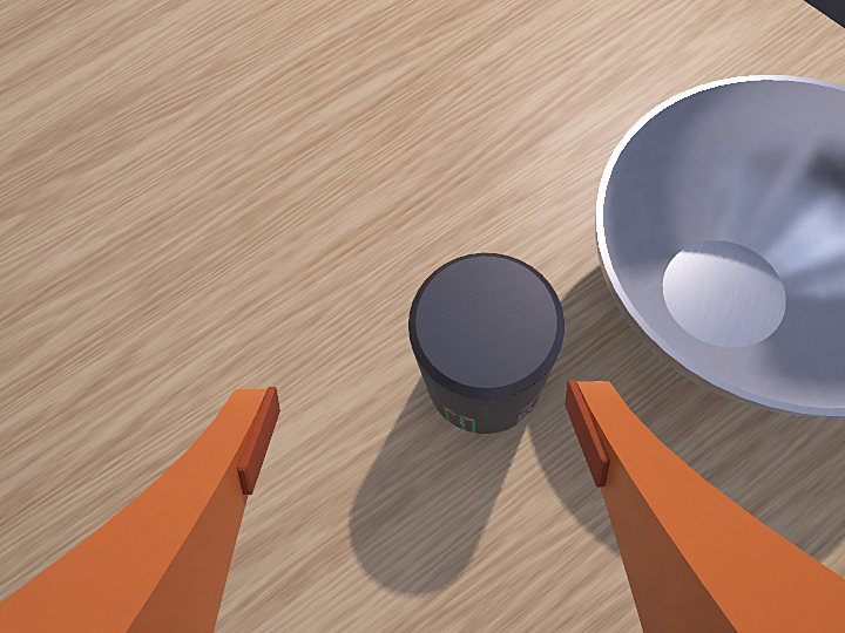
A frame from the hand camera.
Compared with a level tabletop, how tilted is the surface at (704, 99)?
roughly 81 degrees

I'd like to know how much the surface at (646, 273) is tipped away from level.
roughly 46 degrees

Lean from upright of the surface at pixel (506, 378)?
roughly 89 degrees

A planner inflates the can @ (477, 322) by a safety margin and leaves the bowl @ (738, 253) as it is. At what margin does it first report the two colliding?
roughly 1.3 inches

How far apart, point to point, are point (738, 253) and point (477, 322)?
roughly 8.7 inches

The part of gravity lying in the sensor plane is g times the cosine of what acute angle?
roughly 69 degrees

